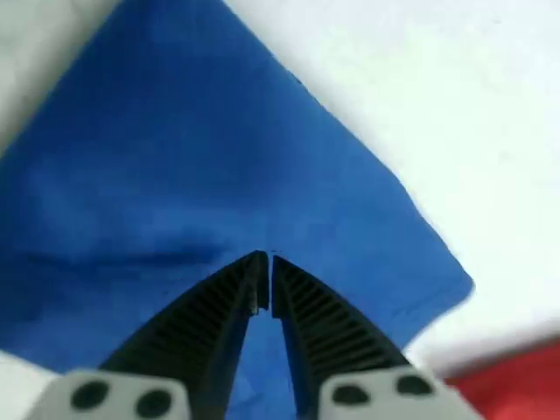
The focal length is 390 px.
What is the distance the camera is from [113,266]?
6.73 inches

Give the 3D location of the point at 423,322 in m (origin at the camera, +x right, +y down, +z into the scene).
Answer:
(0.069, 0.057, 0.201)

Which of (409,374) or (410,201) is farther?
(410,201)

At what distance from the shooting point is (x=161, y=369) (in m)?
0.082

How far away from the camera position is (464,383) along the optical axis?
20.3 cm

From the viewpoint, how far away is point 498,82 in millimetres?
181

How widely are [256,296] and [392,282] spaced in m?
0.093

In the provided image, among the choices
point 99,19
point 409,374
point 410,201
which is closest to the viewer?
point 409,374

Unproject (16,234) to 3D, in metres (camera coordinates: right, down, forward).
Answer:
(-0.111, 0.010, 0.162)

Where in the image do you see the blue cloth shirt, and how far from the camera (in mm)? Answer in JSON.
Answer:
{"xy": [220, 157], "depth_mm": 167}

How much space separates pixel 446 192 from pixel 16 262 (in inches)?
7.59

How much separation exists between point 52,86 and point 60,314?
9.6 centimetres

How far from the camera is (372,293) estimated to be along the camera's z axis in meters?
0.193

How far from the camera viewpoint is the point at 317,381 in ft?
0.265

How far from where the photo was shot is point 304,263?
184 millimetres

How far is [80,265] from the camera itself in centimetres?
16.9

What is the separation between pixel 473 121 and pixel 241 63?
0.357 feet

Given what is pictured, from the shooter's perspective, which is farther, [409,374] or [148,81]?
[148,81]
